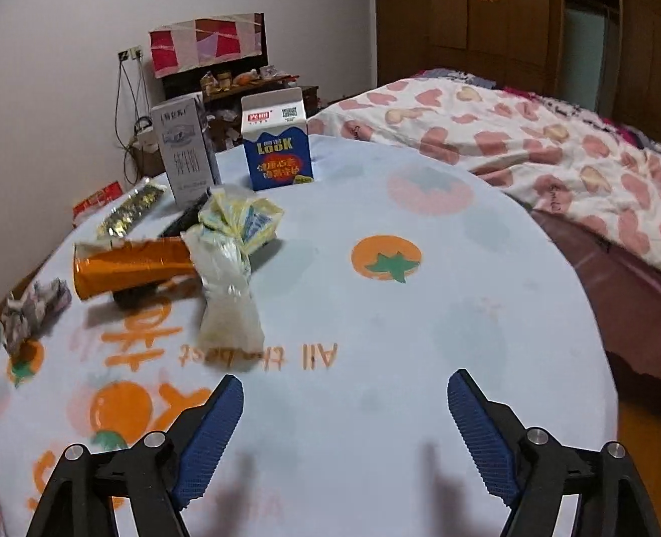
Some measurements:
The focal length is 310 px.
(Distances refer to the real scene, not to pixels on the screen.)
Distance (pixel (326, 227), pixel (486, 412)) = 0.223 metres.
Euclidean distance pixel (220, 131) to pixel (297, 121) = 1.780 metres.
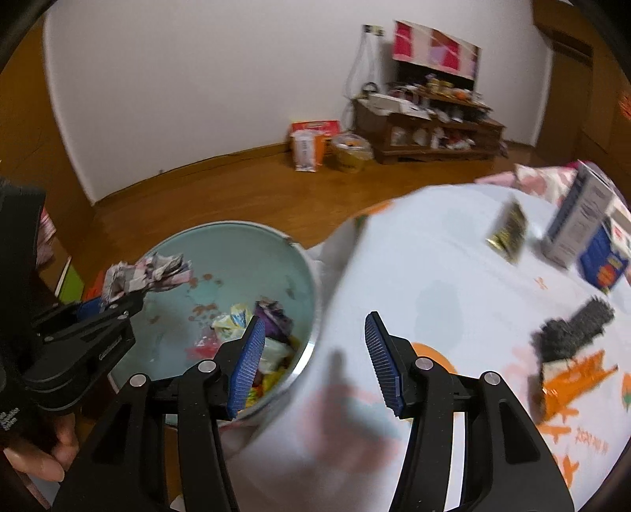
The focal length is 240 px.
Distance (pixel (512, 278), pixel (473, 206)) = 0.108 metres.
Euclidean distance pixel (223, 190) to pixel (500, 297) = 1.590 metres.
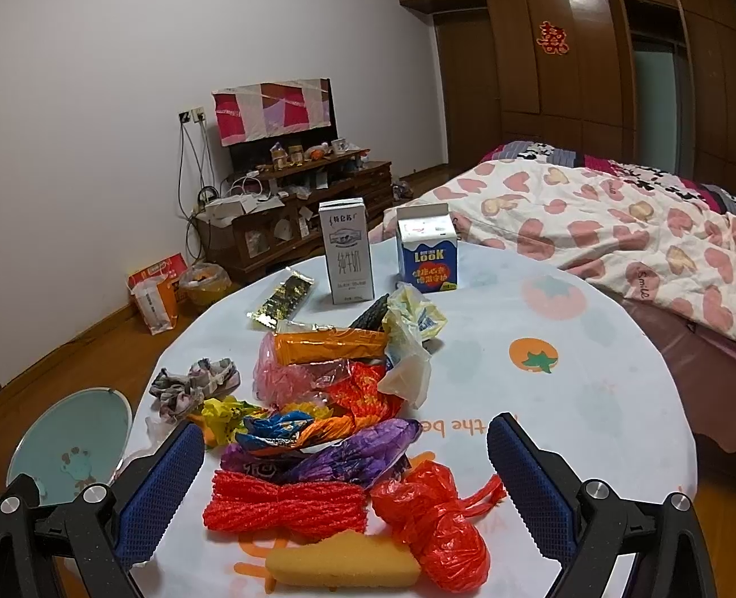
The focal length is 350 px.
Distance (pixel (252, 588), pixel (369, 177)) = 2.620 metres.
Euclidean distance pixel (607, 413) to pixel (341, 211) = 0.358 metres.
